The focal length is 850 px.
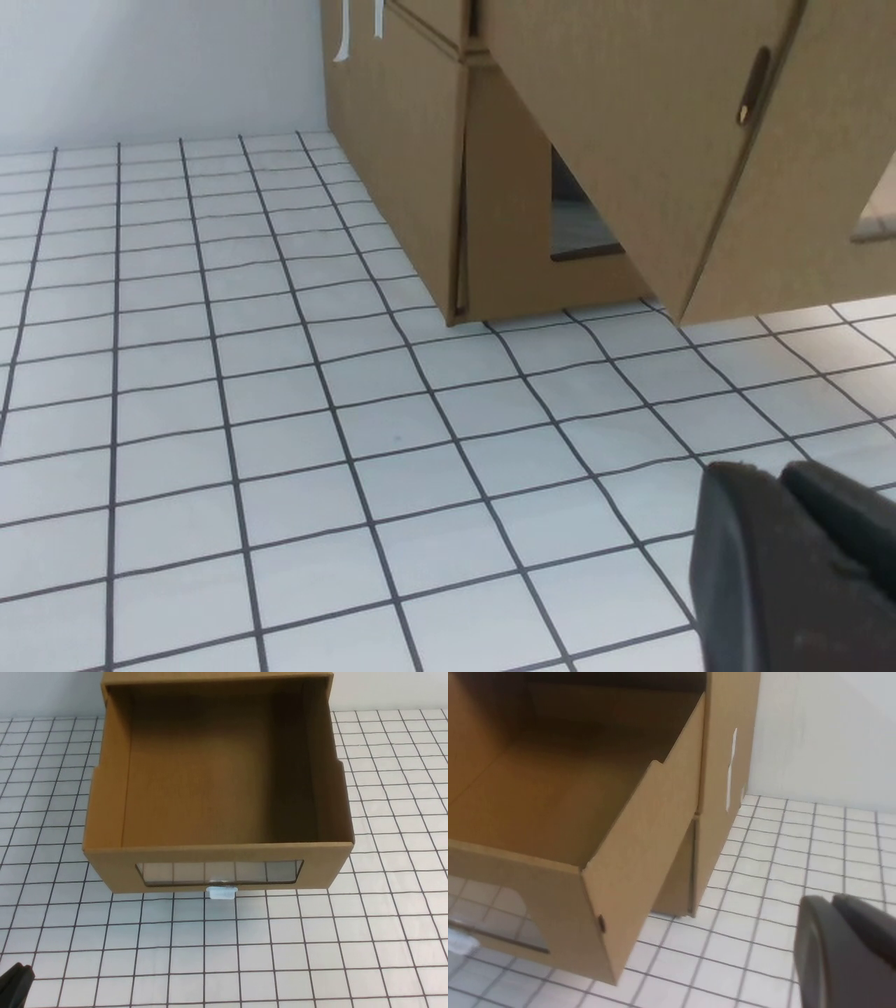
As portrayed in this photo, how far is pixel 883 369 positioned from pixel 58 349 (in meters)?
0.411

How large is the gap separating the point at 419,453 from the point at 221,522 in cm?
8.7

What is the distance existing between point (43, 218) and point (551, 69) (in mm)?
383

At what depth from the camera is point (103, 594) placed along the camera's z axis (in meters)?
0.297

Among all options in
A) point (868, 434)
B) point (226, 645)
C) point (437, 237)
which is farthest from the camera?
point (437, 237)

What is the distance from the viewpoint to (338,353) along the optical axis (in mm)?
429

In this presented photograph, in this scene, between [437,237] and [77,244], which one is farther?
[77,244]

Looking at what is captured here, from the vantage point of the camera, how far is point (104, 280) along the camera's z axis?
0.486 m

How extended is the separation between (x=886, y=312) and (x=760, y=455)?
0.165 m

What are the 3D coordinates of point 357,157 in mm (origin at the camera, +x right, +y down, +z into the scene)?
(-59, -137, 613)

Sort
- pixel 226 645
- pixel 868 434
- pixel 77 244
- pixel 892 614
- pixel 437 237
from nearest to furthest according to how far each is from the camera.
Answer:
1. pixel 892 614
2. pixel 226 645
3. pixel 868 434
4. pixel 437 237
5. pixel 77 244

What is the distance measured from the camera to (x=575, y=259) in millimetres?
444

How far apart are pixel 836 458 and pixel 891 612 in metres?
0.320

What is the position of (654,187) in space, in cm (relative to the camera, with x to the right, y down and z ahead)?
(6.4, -4.7, 25.3)

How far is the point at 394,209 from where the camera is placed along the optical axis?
20.80 inches

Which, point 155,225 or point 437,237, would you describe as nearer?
point 437,237

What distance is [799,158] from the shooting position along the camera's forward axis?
218mm

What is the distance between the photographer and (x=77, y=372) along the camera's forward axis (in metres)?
0.409

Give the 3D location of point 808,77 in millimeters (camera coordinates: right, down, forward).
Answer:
(87, -64, 202)

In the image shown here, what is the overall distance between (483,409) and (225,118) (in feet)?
1.336

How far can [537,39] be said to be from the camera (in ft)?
1.026

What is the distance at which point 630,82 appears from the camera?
255 millimetres

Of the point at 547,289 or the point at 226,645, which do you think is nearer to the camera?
the point at 226,645
